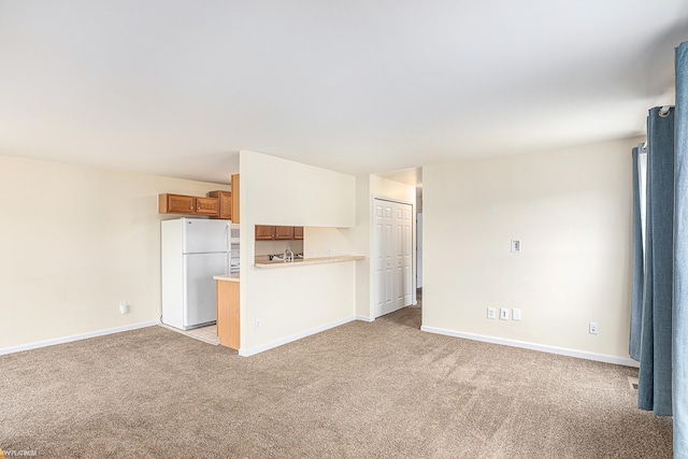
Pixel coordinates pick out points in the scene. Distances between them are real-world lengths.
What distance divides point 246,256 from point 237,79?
233 cm

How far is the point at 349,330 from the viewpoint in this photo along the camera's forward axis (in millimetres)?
5211

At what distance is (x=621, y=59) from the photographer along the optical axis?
2059 millimetres

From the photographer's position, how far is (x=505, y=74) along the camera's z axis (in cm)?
223

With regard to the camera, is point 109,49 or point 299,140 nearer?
point 109,49

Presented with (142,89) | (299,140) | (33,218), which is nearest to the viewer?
(142,89)

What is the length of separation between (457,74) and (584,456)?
98.5 inches

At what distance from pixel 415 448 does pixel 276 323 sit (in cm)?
260

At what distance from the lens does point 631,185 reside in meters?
3.71

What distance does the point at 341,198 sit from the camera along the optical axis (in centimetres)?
567

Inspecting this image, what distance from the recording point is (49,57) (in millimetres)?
1968

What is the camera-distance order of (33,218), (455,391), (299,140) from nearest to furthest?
(455,391), (299,140), (33,218)

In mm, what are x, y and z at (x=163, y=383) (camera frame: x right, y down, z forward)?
(-1695, 1447, 3375)

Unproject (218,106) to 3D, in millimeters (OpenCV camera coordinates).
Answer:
(-963, -943, 2758)

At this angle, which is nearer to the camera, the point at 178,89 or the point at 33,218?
the point at 178,89

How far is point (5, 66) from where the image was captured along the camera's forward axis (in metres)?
2.06

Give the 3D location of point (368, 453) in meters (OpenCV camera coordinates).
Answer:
(0.15, 1.42, 2.27)

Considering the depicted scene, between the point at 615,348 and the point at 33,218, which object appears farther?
the point at 33,218

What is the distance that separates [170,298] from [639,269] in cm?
598

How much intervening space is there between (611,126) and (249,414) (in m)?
4.01

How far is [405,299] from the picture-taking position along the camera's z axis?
22.4ft

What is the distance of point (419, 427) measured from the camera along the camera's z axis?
257 cm

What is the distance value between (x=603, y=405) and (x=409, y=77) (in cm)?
296
